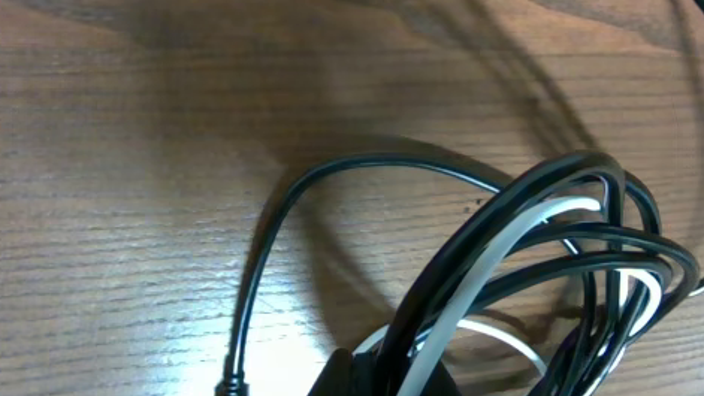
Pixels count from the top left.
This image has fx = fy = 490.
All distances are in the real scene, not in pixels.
Pixel (428, 39) and pixel (24, 209) sit about 129 millimeters from each other.
Between pixel (24, 209) and pixel (307, 386), the one more in the foreground is pixel (24, 209).
Measured in 3D, the distance from pixel (168, 206) to pixel (591, 317) is 151 millimeters.
The camera sees pixel (317, 73) at a depth of 152 millimeters.
The estimated depth of pixel (193, 350) from the camera is 155 millimeters.
In the real scene, pixel (193, 350) and pixel (307, 386) are separated by 39 millimeters, point to point.
Pixel (168, 206) has a depth from the camera of 148 millimeters.
